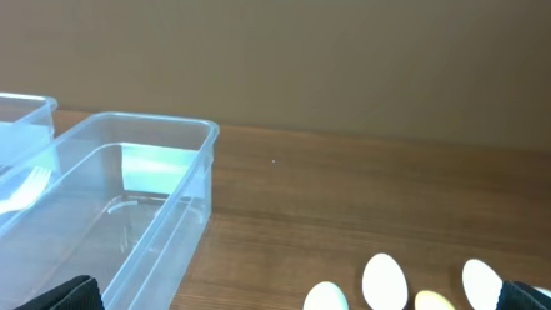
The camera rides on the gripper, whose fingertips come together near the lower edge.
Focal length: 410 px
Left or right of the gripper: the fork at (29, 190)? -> left
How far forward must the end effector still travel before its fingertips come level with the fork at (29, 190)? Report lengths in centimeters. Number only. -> 21.6
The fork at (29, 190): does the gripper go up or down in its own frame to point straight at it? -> down
